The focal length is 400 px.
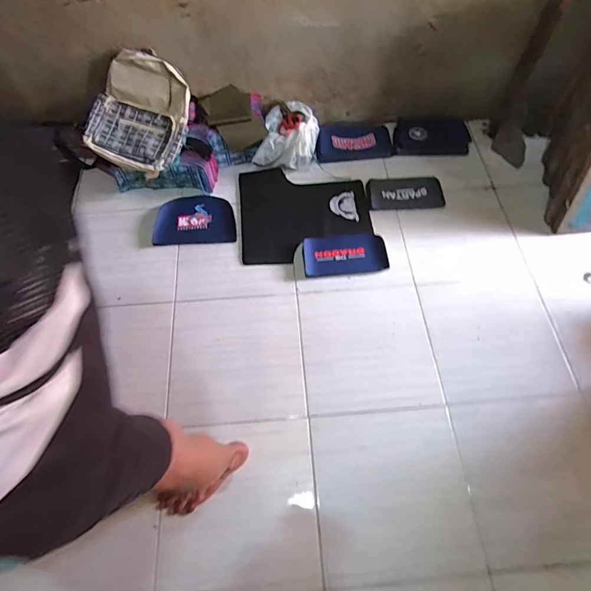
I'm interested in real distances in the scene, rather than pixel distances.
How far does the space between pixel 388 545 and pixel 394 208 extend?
1.07 m

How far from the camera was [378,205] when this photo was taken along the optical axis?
146.3 centimetres

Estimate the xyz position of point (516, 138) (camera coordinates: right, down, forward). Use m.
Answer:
(0.905, -0.642, 1.616)

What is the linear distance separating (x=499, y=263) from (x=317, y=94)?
0.93 metres

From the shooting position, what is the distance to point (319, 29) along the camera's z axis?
1.34 m

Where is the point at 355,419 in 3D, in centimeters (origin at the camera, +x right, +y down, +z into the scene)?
(17.2, 35.2, 112.2)

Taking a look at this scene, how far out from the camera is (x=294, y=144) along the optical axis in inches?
56.56

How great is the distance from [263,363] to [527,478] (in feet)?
2.51

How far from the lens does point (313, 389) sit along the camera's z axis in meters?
1.16

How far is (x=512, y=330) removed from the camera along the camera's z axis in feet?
3.91

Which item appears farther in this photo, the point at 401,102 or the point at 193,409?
the point at 401,102

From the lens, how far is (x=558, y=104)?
1.47 metres

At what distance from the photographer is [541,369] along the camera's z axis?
3.633 ft

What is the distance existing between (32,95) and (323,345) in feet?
4.18

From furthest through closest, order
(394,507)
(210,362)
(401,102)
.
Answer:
(401,102)
(210,362)
(394,507)

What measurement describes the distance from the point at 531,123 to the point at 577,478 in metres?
1.33

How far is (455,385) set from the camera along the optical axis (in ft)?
3.85

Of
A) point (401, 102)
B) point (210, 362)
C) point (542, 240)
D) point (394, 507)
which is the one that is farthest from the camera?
point (401, 102)

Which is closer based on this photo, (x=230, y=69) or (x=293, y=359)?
(x=293, y=359)

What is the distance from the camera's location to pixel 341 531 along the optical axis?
1.04 metres

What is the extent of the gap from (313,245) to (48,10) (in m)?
1.06

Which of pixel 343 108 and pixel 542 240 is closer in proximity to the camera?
pixel 542 240

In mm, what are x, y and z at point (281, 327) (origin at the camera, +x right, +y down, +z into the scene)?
(-46, 100, 1259)
